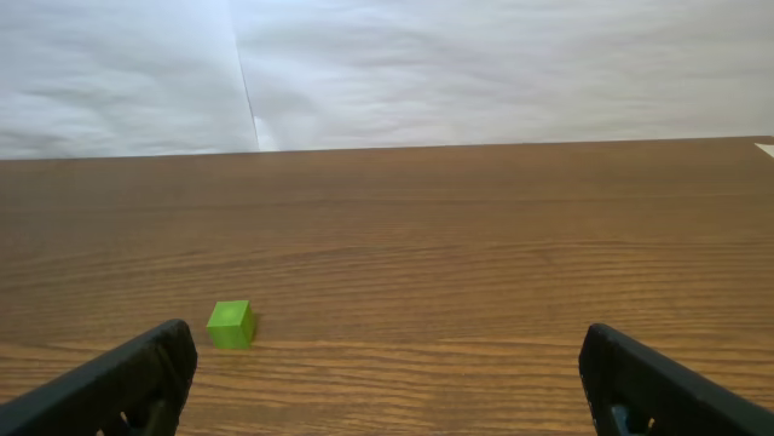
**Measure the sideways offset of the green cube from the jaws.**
0.123m to the left

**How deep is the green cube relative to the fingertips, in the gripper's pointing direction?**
0.160m

